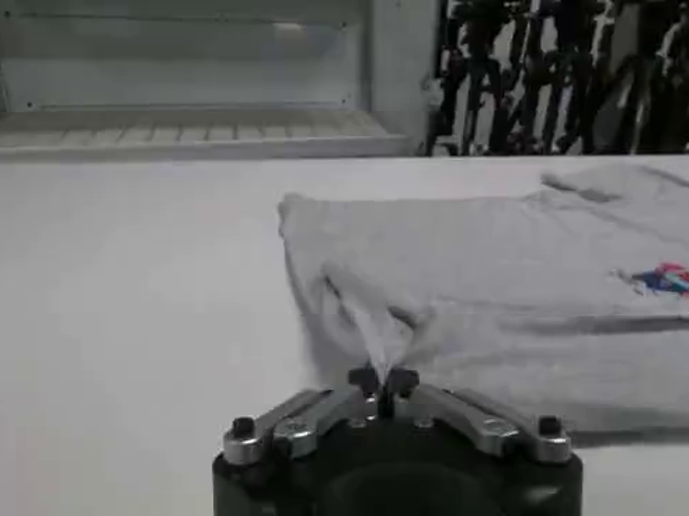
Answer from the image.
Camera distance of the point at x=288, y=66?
Depth: 126.0 centimeters.
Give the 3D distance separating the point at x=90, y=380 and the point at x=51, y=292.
Looks like 11.4 centimeters.
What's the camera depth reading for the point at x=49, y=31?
Estimated at 111.0 centimeters.
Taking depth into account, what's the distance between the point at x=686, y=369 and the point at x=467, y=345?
My estimate is 12.2 centimeters.
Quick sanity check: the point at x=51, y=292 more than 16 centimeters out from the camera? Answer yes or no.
yes
